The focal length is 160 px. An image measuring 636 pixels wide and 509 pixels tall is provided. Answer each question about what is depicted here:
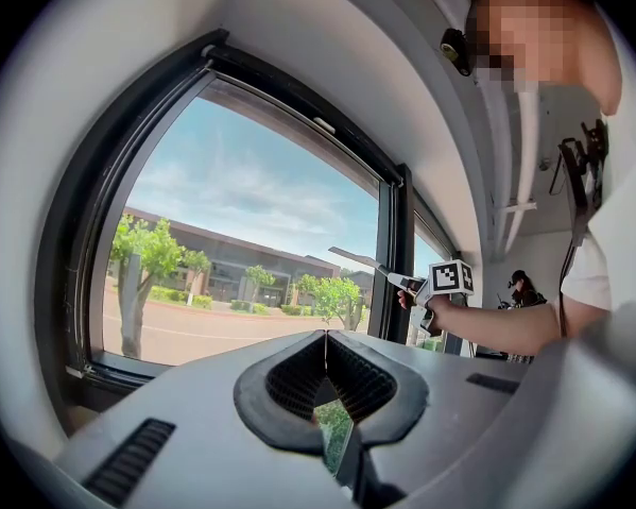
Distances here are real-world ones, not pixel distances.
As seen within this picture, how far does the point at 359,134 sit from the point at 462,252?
6.806 ft

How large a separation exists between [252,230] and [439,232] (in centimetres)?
142.8

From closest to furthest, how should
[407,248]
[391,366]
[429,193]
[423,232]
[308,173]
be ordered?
[391,366], [308,173], [407,248], [429,193], [423,232]

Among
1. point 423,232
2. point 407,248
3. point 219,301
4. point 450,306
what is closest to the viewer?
point 450,306

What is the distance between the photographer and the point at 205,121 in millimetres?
301

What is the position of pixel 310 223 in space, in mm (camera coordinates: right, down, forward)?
(-23, -93, 478)

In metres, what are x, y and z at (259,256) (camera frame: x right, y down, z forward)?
(-0.145, 0.005, 0.387)

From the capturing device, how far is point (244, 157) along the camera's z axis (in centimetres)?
36.9

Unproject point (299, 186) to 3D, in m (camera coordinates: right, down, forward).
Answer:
(-0.056, -0.206, 0.463)

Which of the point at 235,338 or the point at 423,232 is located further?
the point at 423,232

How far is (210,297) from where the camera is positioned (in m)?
0.32

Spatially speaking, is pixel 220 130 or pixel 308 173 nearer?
pixel 220 130

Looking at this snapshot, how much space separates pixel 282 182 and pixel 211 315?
0.39 meters

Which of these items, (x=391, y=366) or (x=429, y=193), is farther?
(x=429, y=193)

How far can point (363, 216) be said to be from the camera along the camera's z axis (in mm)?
624

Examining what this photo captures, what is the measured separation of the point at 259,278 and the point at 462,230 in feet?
5.29

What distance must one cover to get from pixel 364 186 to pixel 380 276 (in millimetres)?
388

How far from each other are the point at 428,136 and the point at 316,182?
0.51 m

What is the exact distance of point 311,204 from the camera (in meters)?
0.48

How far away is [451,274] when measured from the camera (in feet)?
0.83

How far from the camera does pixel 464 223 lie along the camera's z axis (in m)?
1.01

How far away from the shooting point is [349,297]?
55.3 centimetres

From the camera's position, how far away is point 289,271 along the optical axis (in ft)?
1.41
